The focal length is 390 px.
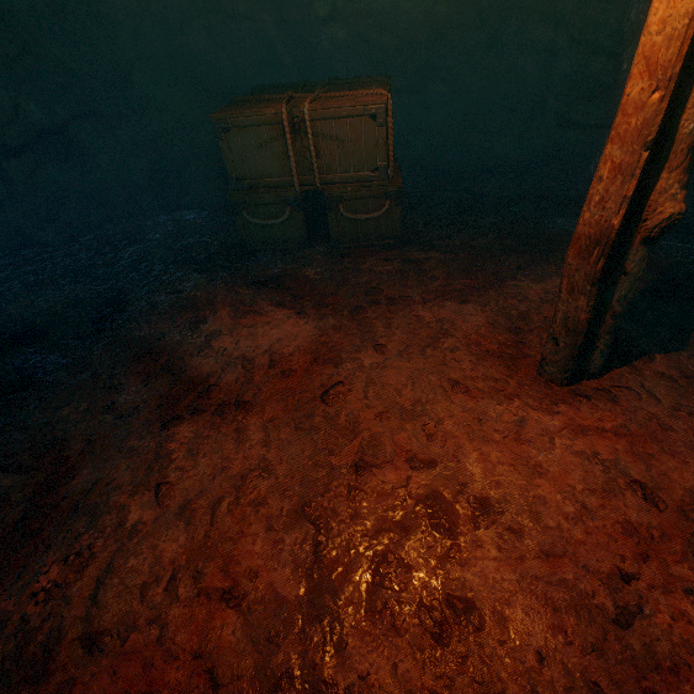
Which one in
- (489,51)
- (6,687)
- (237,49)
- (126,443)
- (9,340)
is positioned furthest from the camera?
(237,49)

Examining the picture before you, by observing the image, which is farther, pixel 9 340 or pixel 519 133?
pixel 519 133

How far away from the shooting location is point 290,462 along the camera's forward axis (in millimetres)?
2813

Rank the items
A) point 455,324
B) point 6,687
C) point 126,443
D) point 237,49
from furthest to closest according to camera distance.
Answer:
point 237,49, point 455,324, point 126,443, point 6,687

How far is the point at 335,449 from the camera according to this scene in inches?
113

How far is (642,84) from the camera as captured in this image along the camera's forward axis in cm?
199

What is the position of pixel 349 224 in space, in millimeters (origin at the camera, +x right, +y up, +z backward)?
(32, 1605, -5303)

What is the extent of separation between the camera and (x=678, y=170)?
86.6 inches

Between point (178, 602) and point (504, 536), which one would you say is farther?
point (504, 536)

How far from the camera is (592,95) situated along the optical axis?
6.28 m

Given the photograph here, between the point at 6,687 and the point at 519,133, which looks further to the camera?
the point at 519,133

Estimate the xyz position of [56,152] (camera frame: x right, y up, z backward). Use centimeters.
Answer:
(-516, 344, -713)

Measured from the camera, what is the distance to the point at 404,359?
3.53 m

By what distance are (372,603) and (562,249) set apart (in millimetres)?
4520

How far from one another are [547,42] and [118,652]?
906 centimetres

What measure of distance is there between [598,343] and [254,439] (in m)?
2.72

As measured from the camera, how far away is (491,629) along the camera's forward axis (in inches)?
76.7

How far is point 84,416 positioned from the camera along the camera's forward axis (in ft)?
11.4

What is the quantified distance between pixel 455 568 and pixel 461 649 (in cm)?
38

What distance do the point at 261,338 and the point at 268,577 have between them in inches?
88.5

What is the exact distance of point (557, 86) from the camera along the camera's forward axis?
6587mm

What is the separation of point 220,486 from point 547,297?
359 cm

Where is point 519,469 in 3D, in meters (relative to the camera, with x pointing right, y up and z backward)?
(1.14, -0.81, -2.59)
